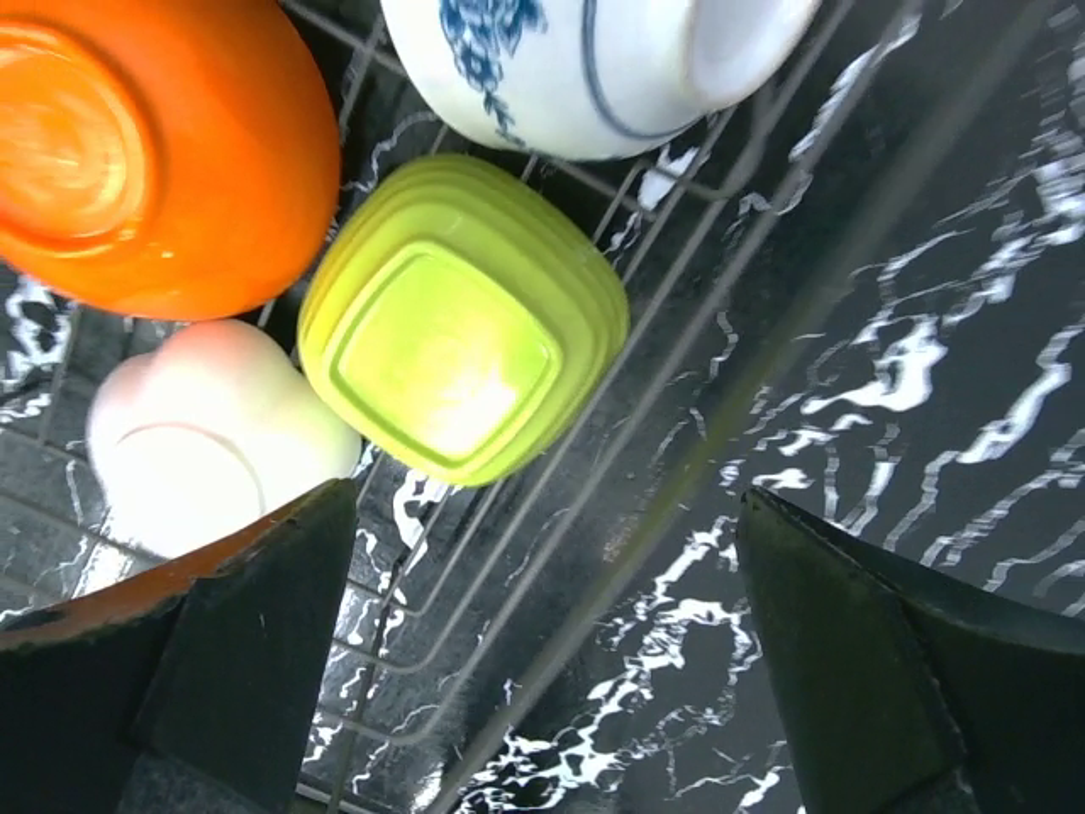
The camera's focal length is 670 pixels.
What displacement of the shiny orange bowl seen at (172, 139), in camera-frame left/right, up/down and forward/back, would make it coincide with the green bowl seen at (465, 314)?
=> right: 0.072 meters / down: 0.042 meters / forward: 0.020 meters
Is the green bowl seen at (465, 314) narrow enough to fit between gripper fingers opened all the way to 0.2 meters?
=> yep
